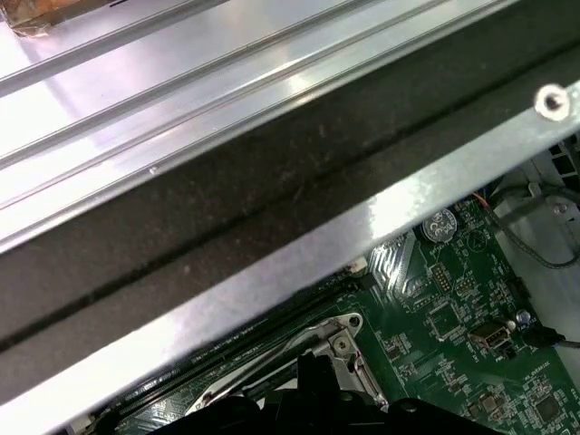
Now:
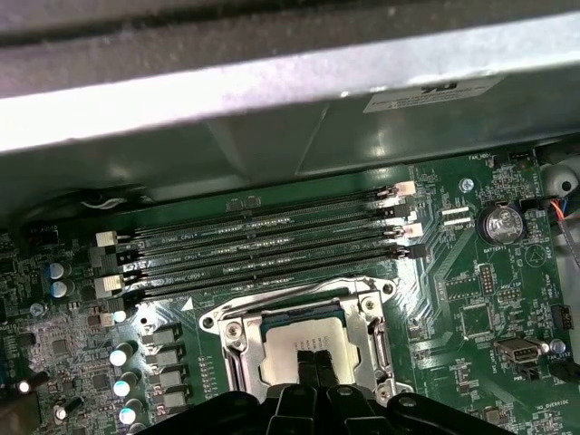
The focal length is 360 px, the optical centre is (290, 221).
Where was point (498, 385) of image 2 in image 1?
[484, 372]
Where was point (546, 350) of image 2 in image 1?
[513, 326]
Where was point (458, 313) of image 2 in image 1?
[426, 319]
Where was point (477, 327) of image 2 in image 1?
[447, 326]
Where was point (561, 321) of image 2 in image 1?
[518, 293]
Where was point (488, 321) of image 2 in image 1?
[456, 316]
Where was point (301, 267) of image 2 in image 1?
[266, 331]
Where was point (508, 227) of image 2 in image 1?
[443, 225]
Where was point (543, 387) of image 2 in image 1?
[523, 358]
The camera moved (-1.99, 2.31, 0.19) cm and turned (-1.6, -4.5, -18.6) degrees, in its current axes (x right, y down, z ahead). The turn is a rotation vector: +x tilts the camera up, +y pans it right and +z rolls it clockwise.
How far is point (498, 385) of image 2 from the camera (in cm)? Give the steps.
In image 1: (484, 372)
Lens distortion: small
With the camera's turn undone = (484, 372) rotated by (1.6, 4.5, 18.6) degrees = (459, 426)
Disparity in y = 426 - 385 = 41 px
Pixels from centre = 426 - 221 = 205 px
Depth = (focal length · move down - pixels from centre · move ahead) / disparity = (360 · 2.31 - 205 · 0.19) / 41 = (831.6 - 38.95) / 41 = 792.65 / 41 = 19.3 cm
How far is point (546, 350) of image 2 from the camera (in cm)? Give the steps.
In image 1: (513, 326)
Lens distortion: small
With the camera's turn undone = (513, 326) rotated by (1.6, 4.5, 18.6) degrees = (505, 393)
Disparity in y = 393 - 350 = 43 px
Pixels from centre = 393 - 221 = 172 px
Depth = (focal length · move down - pixels from centre · move ahead) / disparity = (360 · 2.31 - 172 · 0.19) / 43 = (831.6 - 32.68) / 43 = 798.92 / 43 = 18.6 cm
